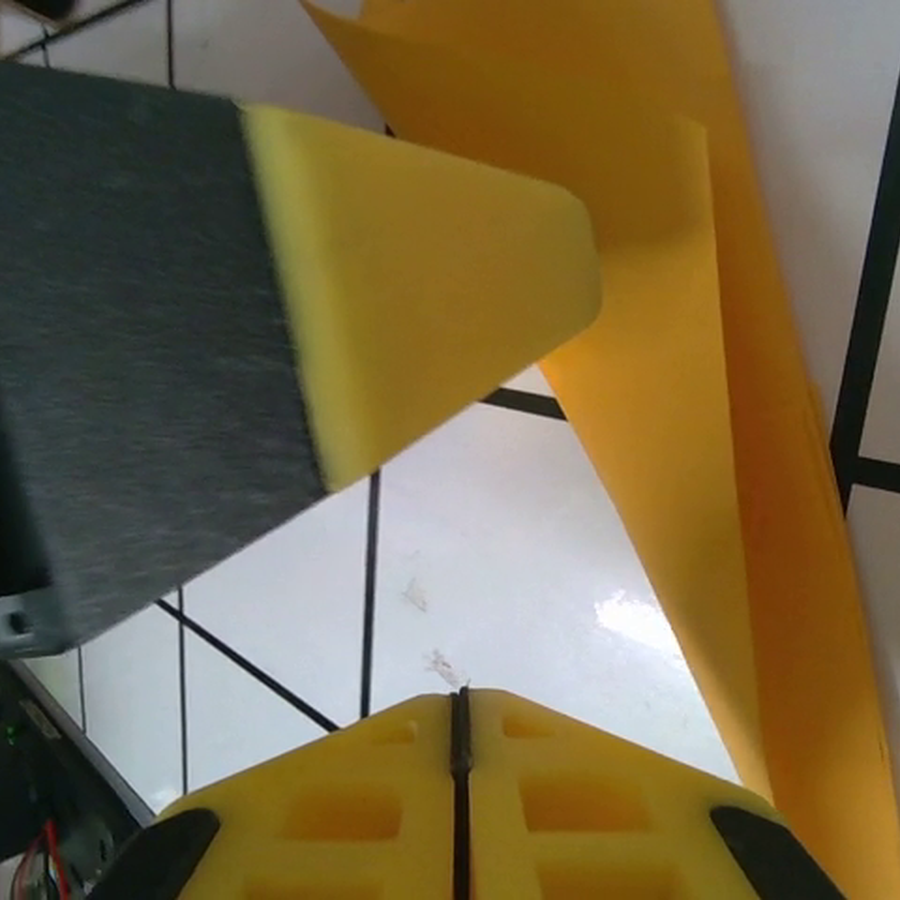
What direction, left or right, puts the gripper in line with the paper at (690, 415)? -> Right.
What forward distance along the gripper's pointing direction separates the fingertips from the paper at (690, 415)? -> 0.039 m.
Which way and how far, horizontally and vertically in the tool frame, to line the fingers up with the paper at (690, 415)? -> 0.036 m right; 0.026 m up.
